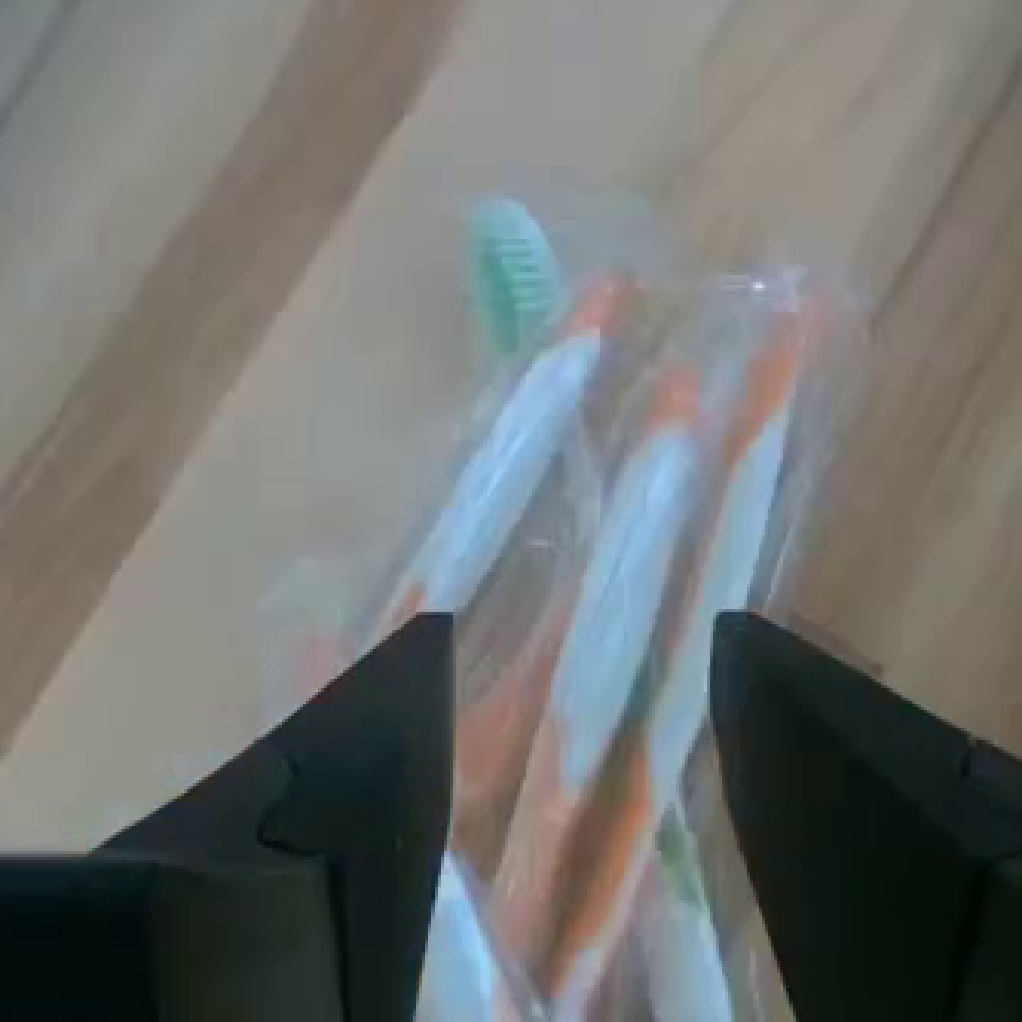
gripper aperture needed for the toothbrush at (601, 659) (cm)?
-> 1.4 cm
